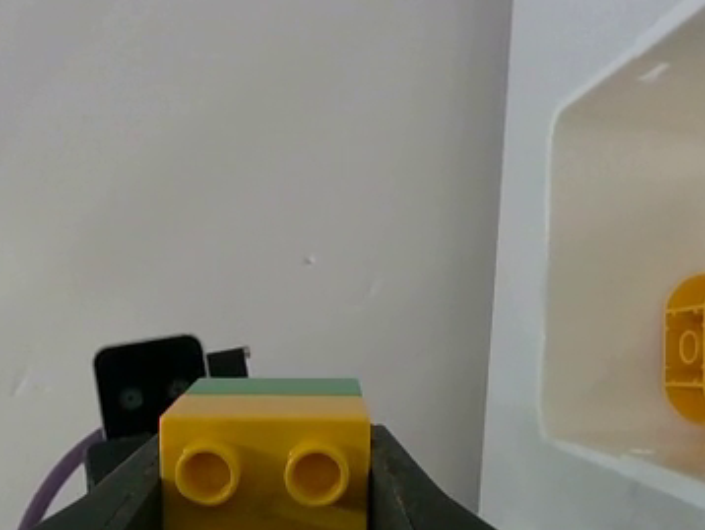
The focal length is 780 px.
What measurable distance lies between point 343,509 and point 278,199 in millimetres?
659

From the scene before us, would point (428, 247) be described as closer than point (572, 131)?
No

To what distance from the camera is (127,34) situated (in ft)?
2.424

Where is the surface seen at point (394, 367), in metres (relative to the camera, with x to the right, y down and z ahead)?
(0.041, 0.103, 0.774)

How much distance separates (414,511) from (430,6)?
0.740 m

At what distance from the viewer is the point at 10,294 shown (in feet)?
2.369

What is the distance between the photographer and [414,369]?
77.6cm

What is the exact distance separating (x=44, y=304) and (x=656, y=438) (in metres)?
0.586

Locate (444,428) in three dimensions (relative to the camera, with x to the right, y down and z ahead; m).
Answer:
(0.092, 0.166, 0.781)

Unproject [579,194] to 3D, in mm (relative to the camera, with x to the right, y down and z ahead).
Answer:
(95, -29, 336)

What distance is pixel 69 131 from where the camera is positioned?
0.731 metres

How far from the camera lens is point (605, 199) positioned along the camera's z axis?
33.5 cm

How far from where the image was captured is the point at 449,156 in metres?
0.781

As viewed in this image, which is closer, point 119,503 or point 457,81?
point 119,503

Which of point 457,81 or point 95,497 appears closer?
point 95,497

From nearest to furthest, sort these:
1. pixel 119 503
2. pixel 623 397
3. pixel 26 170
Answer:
pixel 119 503
pixel 623 397
pixel 26 170

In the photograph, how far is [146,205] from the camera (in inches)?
29.14

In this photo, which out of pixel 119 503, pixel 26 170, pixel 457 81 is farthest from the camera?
pixel 457 81

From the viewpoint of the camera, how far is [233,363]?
11.80 inches

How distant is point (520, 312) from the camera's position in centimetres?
63.0

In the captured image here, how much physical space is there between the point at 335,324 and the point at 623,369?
45.5 centimetres

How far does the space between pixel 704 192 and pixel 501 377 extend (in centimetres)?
35.7

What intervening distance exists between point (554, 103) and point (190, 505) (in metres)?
0.533
